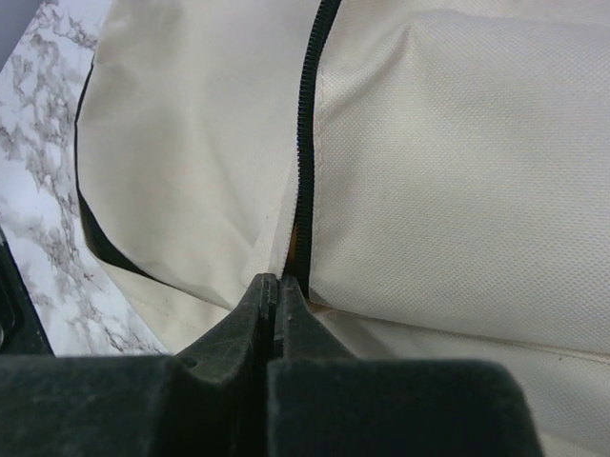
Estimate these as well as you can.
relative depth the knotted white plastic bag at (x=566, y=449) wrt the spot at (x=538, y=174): not in this picture
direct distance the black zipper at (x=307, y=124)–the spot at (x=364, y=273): 59 mm
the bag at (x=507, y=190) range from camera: 133 mm
